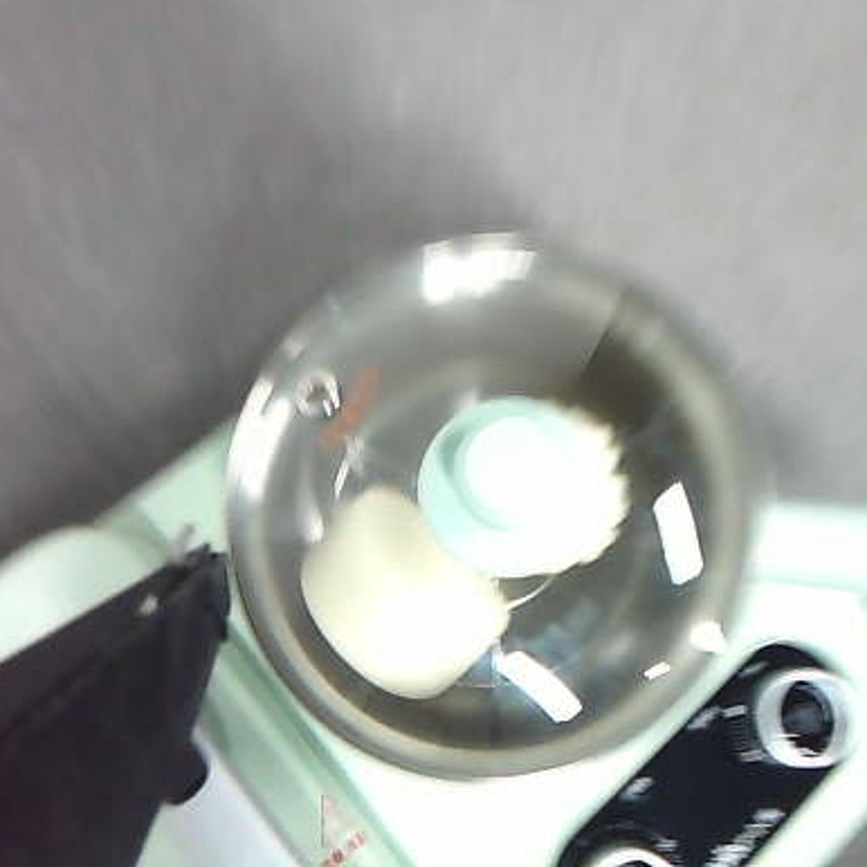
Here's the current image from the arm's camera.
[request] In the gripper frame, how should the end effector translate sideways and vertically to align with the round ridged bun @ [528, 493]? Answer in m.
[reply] Left by 0.013 metres, then down by 0.058 metres
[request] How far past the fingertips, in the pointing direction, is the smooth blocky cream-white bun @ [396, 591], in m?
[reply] 0.151 metres
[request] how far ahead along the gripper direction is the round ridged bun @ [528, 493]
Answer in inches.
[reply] 4.8 inches
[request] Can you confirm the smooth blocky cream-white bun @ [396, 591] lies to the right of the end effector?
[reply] No
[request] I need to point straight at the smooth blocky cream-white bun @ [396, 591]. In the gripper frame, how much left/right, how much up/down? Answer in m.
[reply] Left by 0.055 metres, then down by 0.108 metres
